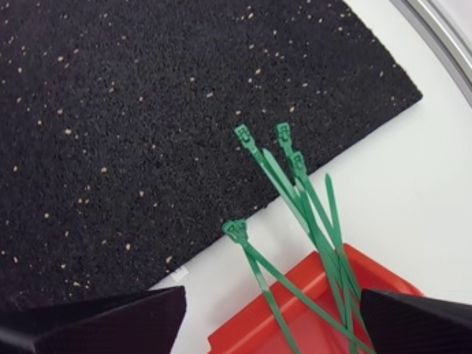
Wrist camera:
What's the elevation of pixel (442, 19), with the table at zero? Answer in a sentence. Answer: Its height is 3.6 centimeters.
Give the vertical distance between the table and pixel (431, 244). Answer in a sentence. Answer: It's 0.0 centimeters up.
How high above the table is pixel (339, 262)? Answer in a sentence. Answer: Its height is 7.2 centimeters.
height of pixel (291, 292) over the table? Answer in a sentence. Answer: It's 6.9 centimeters up.
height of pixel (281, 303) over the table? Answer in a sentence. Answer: It's 6.7 centimeters up.
